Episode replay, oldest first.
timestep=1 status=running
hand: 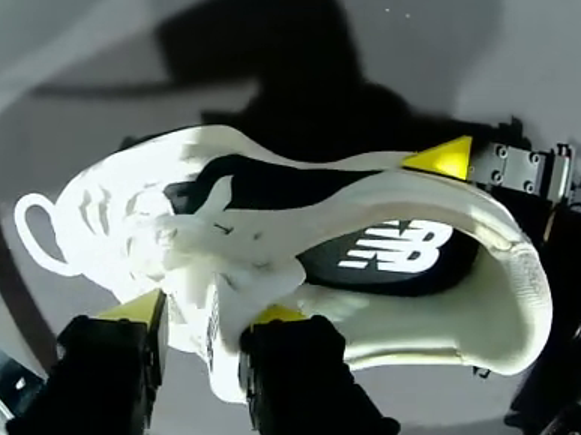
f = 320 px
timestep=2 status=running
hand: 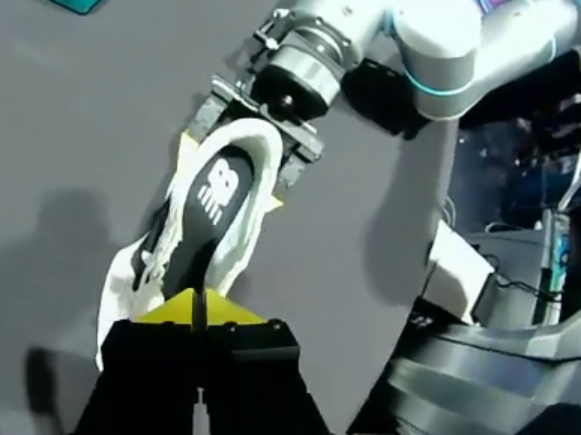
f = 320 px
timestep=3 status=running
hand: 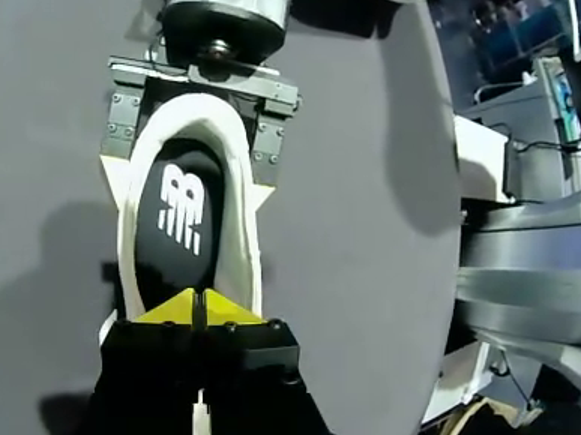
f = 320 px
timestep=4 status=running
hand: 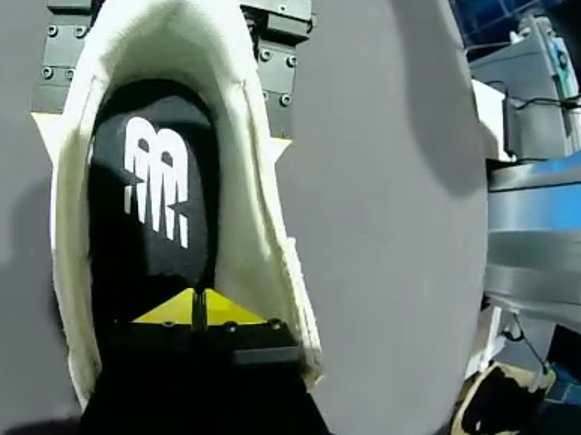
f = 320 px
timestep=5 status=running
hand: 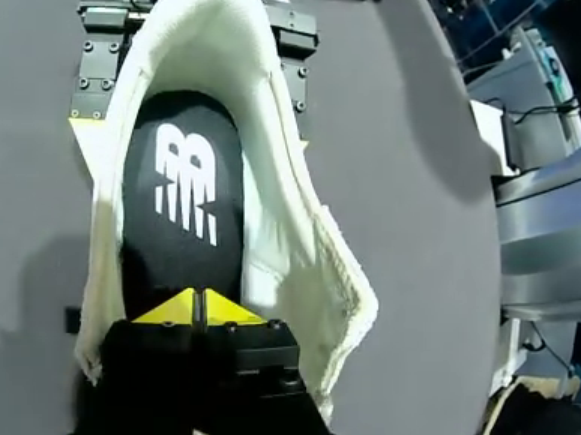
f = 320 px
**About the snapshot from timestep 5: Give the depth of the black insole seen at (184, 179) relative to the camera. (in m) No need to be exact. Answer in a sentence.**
The estimated depth of the black insole seen at (184, 179) from the camera is 0.14 meters.

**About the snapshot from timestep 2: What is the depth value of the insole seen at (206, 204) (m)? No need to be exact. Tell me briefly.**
The depth of the insole seen at (206, 204) is 0.30 meters.

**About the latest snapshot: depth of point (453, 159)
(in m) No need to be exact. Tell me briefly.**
Point (453, 159) sits 0.30 meters from the camera.

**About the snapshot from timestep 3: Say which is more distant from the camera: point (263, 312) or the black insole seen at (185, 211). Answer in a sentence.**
In terms of distance to the camera, between point (263, 312) and the black insole seen at (185, 211) the larger belongs to point (263, 312).

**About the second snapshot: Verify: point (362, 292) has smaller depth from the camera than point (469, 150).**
Yep

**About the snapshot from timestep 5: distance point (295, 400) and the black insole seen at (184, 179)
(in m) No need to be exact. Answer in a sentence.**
The distance from point (295, 400) to the black insole seen at (184, 179) is 0.11 meters.

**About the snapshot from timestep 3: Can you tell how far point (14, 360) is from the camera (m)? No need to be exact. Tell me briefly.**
In camera coordinates, point (14, 360) has a depth of 0.18 meters.

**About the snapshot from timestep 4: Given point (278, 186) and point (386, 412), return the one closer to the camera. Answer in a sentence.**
Weighing point (278, 186) against point (386, 412) for camera distance, the nearer is point (278, 186).

